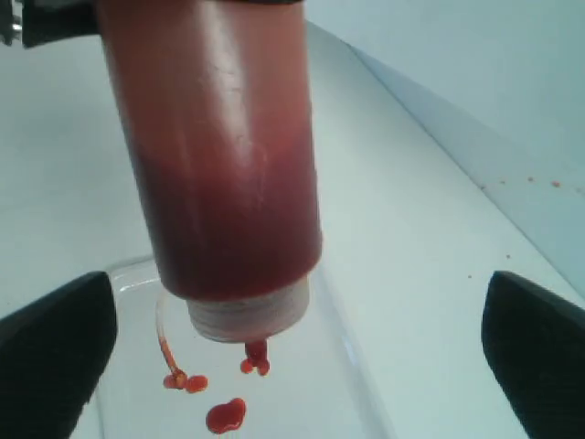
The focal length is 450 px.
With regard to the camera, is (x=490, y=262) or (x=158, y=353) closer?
(x=158, y=353)

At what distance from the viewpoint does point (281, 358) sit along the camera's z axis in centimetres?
36.3

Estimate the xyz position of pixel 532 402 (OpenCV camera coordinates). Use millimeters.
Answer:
(52, 44, 98)

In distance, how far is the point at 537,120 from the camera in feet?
1.011

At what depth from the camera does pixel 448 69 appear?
0.357 metres

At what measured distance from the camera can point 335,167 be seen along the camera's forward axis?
47.5 cm

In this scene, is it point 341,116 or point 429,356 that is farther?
point 341,116

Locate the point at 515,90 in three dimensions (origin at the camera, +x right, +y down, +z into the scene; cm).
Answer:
(15.5, -7.7, 31.5)

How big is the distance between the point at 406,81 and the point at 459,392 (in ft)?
1.081

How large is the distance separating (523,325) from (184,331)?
1.003 feet

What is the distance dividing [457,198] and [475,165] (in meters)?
0.040

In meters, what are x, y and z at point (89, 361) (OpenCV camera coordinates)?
(-0.048, 0.038, 0.107)

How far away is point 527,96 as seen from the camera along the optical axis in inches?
12.19

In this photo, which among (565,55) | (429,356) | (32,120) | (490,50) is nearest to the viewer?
(565,55)

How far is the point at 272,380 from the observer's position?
353 mm

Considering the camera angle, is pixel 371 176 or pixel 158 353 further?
pixel 371 176

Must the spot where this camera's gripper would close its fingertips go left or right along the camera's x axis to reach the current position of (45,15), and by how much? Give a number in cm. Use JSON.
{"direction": "left", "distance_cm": 7.2}

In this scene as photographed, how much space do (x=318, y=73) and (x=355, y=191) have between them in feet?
0.560

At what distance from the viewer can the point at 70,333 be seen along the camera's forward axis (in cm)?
9.9

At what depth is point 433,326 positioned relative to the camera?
1.303ft

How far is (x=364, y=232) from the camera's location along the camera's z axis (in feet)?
1.436

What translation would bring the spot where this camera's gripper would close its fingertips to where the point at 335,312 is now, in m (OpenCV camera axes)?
(0.037, 0.062, 0.269)

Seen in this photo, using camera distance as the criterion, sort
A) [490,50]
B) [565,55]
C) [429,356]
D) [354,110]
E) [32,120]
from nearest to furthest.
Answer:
[565,55] → [490,50] → [429,356] → [32,120] → [354,110]

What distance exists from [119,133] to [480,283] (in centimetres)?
38.2

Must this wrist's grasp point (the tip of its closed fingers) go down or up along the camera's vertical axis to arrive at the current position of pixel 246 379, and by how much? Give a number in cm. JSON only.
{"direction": "down", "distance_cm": 10.4}

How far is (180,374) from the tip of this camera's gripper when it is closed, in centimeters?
26.1
